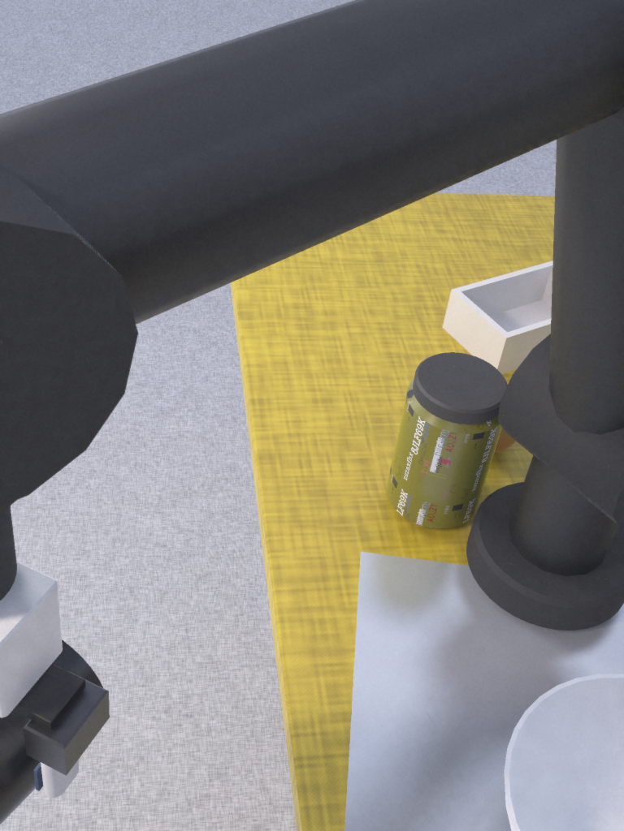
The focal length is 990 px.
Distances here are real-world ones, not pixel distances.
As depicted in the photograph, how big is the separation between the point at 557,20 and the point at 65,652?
34.8 centimetres

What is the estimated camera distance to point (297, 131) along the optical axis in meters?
0.319

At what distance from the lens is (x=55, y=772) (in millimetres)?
427

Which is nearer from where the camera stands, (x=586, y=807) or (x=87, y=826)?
(x=586, y=807)

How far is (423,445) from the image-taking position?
766mm

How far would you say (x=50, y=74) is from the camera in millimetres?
3330

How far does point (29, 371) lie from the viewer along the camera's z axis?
280 mm

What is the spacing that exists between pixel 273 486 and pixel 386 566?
123 mm

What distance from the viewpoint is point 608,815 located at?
64.2 centimetres

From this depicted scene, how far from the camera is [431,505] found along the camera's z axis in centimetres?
80.0

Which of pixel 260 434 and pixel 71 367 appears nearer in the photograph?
pixel 71 367

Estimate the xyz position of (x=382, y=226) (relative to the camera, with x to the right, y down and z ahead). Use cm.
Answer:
(8.4, -22.7, 118.2)

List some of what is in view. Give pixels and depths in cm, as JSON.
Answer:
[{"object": "jar", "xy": [445, 440], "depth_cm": 75.2}]

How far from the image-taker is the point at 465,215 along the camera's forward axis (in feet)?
4.007

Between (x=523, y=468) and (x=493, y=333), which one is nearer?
(x=523, y=468)

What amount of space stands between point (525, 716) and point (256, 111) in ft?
1.472

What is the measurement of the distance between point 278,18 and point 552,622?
143.33 inches

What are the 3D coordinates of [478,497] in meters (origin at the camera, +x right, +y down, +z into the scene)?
(0.139, 0.069, 0.820)
